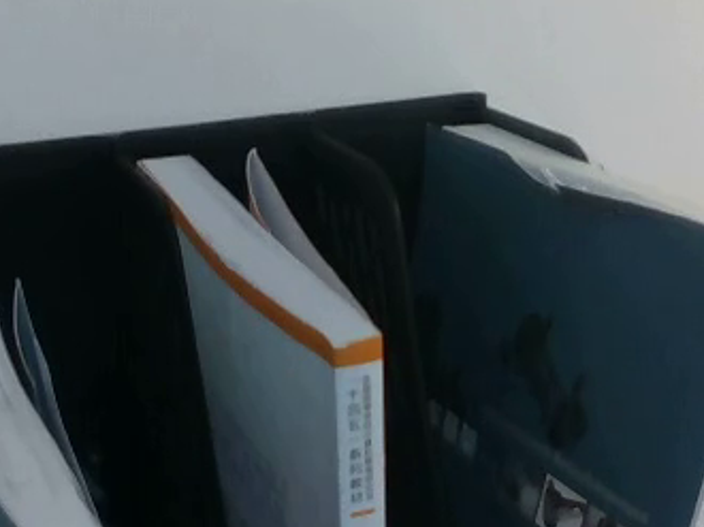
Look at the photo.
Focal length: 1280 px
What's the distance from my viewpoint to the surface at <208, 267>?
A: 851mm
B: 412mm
B

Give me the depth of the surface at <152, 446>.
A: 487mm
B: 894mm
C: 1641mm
A

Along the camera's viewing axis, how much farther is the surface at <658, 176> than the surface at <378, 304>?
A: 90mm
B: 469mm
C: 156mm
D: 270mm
C

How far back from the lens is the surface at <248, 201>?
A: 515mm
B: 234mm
A

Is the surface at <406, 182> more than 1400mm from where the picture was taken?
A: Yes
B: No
B

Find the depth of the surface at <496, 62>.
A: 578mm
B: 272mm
A

